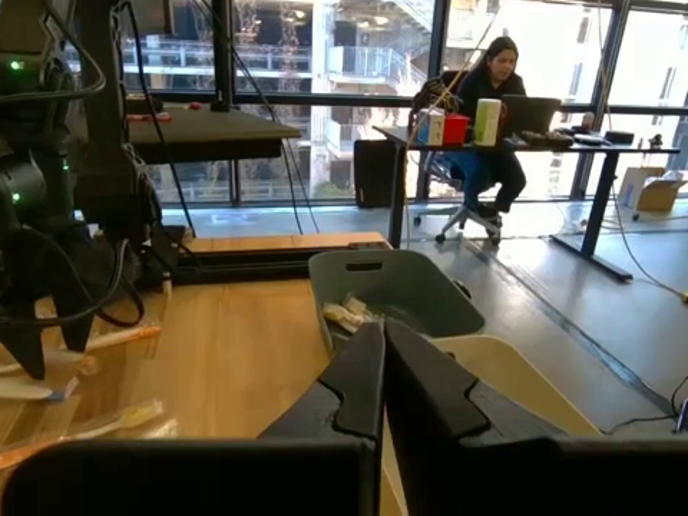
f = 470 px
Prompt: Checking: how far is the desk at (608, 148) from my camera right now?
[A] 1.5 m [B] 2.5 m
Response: [B] 2.5 m

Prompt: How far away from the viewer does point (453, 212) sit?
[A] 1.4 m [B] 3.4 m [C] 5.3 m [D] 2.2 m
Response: [B] 3.4 m

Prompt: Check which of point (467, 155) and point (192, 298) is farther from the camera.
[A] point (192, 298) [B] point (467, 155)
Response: [B] point (467, 155)

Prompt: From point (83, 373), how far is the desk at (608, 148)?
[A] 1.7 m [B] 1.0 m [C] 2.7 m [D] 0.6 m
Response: [C] 2.7 m

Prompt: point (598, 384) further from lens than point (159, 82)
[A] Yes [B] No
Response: [B] No

